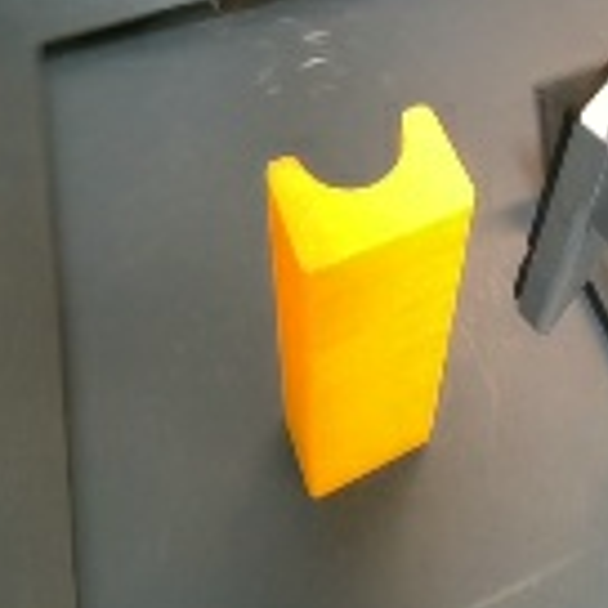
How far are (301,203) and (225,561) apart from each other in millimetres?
109

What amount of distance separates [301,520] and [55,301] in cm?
11.5

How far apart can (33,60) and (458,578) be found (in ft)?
0.847

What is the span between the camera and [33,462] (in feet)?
0.776

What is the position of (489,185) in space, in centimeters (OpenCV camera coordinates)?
(8.3, -4.0, 30.9)

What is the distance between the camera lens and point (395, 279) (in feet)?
0.597

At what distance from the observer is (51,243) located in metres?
0.289

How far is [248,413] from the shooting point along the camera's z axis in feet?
0.865

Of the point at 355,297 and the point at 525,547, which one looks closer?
the point at 355,297

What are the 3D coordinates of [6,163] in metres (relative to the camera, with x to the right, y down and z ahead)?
(-0.122, -0.044, 0.289)

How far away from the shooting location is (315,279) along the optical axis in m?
0.169

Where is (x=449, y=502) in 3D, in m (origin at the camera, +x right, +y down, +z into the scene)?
(0.051, 0.052, 0.247)

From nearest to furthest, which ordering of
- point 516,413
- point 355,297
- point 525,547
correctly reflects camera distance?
point 355,297
point 525,547
point 516,413

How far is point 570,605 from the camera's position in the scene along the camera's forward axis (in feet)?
0.754

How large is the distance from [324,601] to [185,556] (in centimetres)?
4.8

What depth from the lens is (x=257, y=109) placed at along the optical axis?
13.10 inches

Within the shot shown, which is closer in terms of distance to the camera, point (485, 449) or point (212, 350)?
point (485, 449)

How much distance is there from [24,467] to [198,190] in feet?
0.389

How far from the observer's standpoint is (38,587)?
0.716ft

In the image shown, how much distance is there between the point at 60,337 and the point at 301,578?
0.120 metres

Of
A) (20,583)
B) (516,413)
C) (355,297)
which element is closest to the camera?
(355,297)

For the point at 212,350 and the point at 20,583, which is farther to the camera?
the point at 212,350

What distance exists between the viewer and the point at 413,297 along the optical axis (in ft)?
0.627
